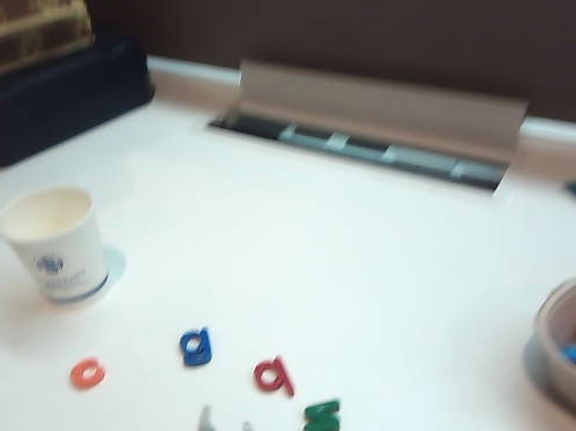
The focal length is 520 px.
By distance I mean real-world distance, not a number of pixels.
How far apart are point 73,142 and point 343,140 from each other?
0.35 metres

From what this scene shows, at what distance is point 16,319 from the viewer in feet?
1.40

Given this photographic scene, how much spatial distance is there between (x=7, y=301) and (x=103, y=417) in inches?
6.55

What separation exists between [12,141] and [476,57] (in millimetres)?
544

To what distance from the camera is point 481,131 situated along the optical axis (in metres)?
0.59

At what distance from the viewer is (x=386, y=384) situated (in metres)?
0.35

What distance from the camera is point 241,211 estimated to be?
0.53 m

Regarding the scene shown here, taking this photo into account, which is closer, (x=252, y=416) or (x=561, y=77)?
(x=252, y=416)

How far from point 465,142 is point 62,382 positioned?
1.564 feet

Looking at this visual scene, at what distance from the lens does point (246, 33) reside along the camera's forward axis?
734 mm

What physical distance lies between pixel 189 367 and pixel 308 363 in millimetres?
86

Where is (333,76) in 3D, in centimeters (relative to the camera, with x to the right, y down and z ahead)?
(5.6, -17.3, 66.5)

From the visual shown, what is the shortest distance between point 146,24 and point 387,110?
1.392ft

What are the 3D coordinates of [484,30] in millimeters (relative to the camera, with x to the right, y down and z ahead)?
(207, -195, 570)

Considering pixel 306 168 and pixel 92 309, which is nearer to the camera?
pixel 92 309

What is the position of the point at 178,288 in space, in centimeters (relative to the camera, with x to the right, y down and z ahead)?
(-9.4, 6.3, 44.5)

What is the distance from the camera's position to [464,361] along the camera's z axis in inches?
14.38

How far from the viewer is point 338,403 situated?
1.110 feet

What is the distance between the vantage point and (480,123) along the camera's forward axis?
0.59m

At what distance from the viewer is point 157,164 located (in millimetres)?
622

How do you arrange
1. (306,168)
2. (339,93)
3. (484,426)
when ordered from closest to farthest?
(484,426) → (306,168) → (339,93)

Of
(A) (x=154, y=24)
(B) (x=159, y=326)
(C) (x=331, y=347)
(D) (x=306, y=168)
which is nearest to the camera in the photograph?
(C) (x=331, y=347)

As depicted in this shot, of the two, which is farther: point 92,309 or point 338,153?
point 338,153
